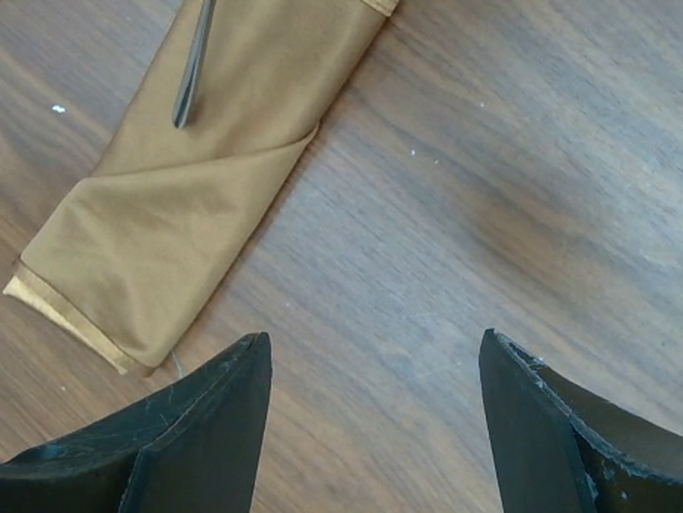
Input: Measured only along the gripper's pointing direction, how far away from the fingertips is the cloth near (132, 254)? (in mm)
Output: 122mm
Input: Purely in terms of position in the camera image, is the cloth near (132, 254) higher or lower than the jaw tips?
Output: higher
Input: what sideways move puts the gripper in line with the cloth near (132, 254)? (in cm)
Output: left 12.9cm
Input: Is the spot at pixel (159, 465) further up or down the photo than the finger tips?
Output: down
